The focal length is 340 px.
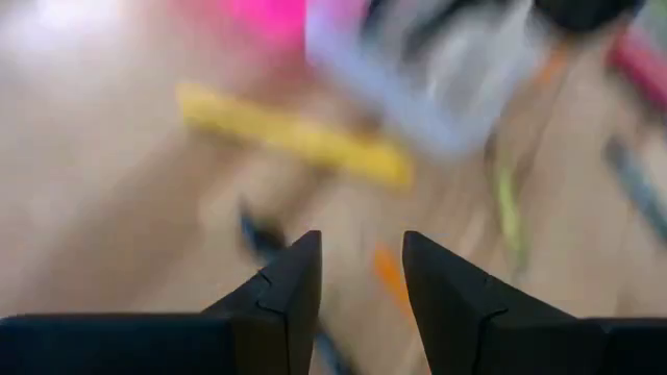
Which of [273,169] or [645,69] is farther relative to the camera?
[645,69]

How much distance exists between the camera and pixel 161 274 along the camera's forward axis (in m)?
0.157

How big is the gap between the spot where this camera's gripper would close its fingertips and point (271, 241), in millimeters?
82

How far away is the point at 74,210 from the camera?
0.515 ft

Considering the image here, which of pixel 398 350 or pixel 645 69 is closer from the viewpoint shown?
pixel 398 350

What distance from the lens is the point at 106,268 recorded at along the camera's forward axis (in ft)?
0.498

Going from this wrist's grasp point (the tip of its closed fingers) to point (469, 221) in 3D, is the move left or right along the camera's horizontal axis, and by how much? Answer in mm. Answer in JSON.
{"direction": "right", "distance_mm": 77}

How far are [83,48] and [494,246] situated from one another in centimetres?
27.4

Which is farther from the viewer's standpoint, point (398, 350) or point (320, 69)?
point (320, 69)

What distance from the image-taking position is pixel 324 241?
0.186m

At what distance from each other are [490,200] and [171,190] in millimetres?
199

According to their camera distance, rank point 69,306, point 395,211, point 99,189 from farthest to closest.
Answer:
1. point 395,211
2. point 99,189
3. point 69,306

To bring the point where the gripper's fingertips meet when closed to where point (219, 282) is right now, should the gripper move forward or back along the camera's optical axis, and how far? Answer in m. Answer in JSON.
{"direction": "forward", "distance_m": 0.053}

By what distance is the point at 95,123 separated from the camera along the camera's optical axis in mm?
175

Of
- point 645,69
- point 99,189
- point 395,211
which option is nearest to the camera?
point 99,189

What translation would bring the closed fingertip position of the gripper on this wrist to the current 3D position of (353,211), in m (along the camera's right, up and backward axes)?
(0.000, 0.006, -0.089)

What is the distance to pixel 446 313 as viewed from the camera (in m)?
0.074

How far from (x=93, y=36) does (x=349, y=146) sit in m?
0.163

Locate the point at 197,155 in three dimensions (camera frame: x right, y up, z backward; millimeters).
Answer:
(-76, 19, -185)

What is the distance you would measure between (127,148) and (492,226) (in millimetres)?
222

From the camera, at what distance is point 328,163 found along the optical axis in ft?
0.676

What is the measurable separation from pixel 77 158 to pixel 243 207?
8.4 cm

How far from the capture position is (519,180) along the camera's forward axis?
0.808ft

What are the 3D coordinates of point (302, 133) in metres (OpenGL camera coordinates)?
(-0.021, 0.035, -0.209)

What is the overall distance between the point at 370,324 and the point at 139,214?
0.423ft

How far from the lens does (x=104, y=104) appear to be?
0.181 metres

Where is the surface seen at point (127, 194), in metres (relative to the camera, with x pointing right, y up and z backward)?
(-0.104, -0.002, -0.166)
